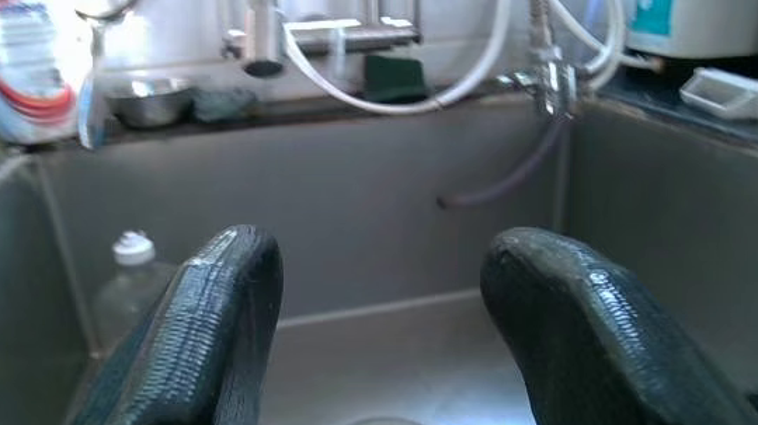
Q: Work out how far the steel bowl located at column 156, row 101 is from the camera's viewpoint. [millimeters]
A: About 496 mm.
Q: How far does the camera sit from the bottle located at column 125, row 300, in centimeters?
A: About 44.5 cm.
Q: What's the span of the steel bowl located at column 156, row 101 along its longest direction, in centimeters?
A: About 7.1 cm.
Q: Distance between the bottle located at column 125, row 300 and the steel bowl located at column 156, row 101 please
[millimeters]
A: About 174 mm.
